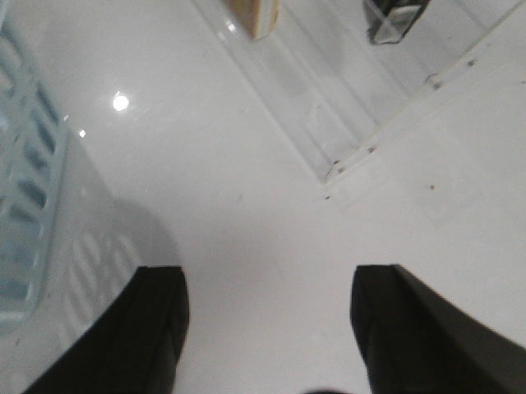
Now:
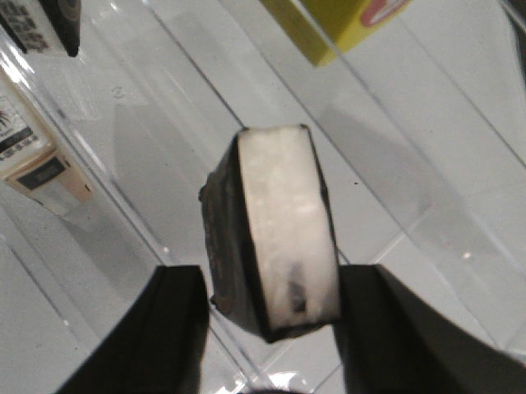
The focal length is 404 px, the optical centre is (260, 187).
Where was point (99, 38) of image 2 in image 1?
out of view
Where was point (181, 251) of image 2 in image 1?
[322, 75]
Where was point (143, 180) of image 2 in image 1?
[297, 32]
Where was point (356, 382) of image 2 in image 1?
on the gripper
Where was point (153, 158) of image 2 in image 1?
[303, 20]
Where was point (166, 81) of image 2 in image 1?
out of view
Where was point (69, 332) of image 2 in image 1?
[254, 111]
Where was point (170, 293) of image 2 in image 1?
on the gripper
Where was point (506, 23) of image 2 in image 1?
out of view
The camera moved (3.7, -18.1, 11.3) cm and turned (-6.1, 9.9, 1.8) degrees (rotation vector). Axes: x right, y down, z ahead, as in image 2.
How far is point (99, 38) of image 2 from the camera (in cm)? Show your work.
In image 1: out of view, so can't triangulate
Estimated depth ≈ 26.6 cm
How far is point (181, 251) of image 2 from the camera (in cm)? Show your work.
In image 1: (322, 75)
Lens distortion: small
With the camera's turn undone = (322, 75) rotated by (6.1, -9.9, -1.8) degrees = (248, 28)
Parallax in y = 28 − 251 = -223 px
Pixels from centre = 28 − 187 = -159 px
Depth = (focal length × move down − pixels from centre × move ahead) / parallax = (404 × (-18.1) − (-159) × 11.3) / (-223) = (-7312.4 − (-1796.7)) / (-223) = -5515.7 / (-223) = 24.7 cm
